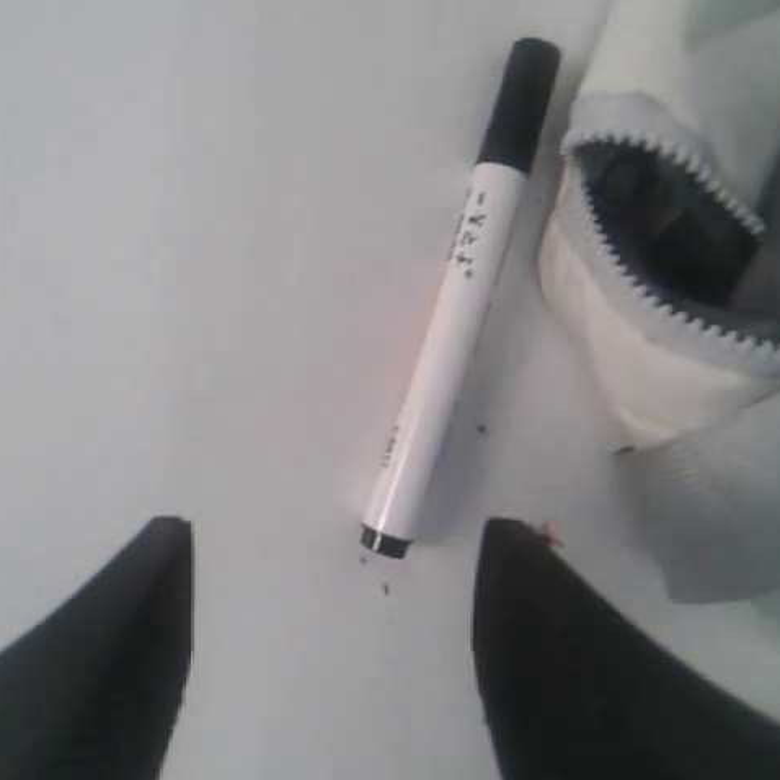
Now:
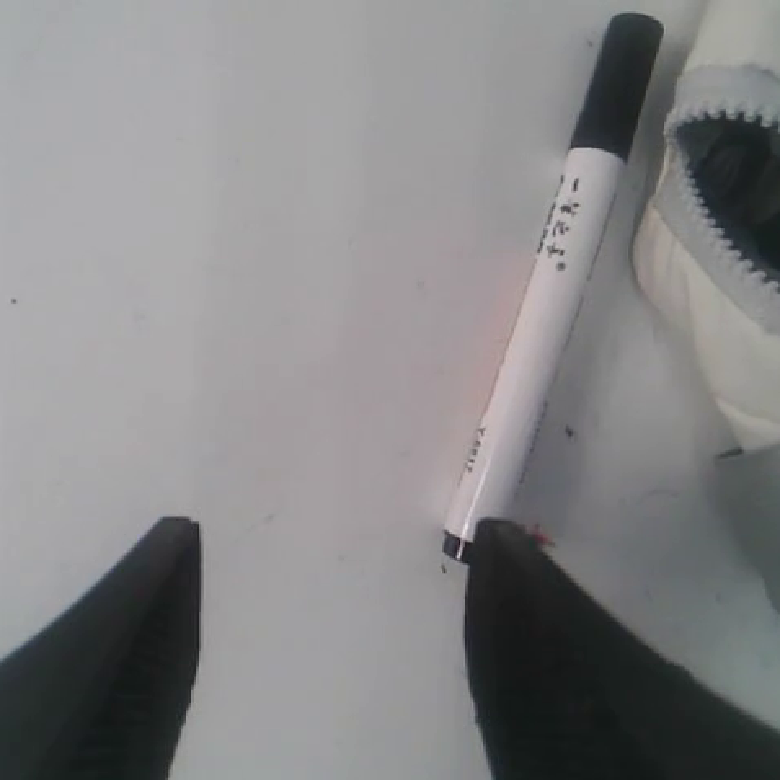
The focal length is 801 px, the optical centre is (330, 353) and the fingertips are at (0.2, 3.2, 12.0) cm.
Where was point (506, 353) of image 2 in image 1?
[419, 356]
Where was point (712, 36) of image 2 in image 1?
[603, 65]
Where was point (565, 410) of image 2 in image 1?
[475, 409]
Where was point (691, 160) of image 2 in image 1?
[587, 179]
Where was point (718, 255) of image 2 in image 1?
[607, 268]
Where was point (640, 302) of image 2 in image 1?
[543, 307]
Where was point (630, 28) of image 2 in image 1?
[531, 54]
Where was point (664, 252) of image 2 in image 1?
[564, 262]
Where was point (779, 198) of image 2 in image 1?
[667, 215]
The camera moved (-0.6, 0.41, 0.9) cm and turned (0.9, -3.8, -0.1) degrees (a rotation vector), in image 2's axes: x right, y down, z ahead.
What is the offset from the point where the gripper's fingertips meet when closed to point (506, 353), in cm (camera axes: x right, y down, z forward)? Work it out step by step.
Match in image 1: (419, 356)
Lens distortion: small
Without the rotation = (419, 356) rotated by (-0.9, 3.8, 0.1) degrees = (473, 369)
Shift in x = 473 - 506 = -33 px
Pixels from centre = 473 - 330 = 143 px
Depth = (focal length * move right - pixels from centre * move ahead) / shift = (801 * (-0.6) - 143 * 0.9) / (-33) = (-480.6 - 128.7) / (-33) = -609.3 / (-33) = 18.5 cm
Right of the camera = (x - centre x) * depth / focal length = (506 - 330) * 18.5 / 801 = 4.1 cm
Down from the camera = (y - centre y) * depth / focal length = (353 - 353) * 18.5 / 801 = 0.0 cm
Offset = (right, down, depth) - fingertips = (4.1, 0.0, 18.5) - (0.2, 3.2, 12.0) = (3.9, -3.2, 6.5) cm
Between the fingers? no
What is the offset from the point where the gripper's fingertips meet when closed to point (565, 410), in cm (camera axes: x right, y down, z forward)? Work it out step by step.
Match in image 1: (475, 409)
Lens distortion: small
Without the rotation = (475, 409) rotated by (-0.9, 3.8, 0.1) degrees = (531, 423)
Shift in x = 531 - 565 = -34 px
Pixels from centre = 531 - 330 = 201 px
Depth = (focal length * move right - pixels from centre * move ahead) / shift = (801 * (-0.6) - 201 * 0.9) / (-34) = (-480.6 - 180.9) / (-34) = -661.5 / (-34) = 19.5 cm
Right of the camera = (x - centre x) * depth / focal length = (565 - 330) * 19.5 / 801 = 5.7 cm
Down from the camera = (y - centre y) * depth / focal length = (410 - 353) * 19.5 / 801 = 1.4 cm
Offset = (right, down, depth) - fingertips = (5.7, 1.4, 19.5) - (0.2, 3.2, 12.0) = (5.5, -1.8, 7.5) cm
Between the fingers? no
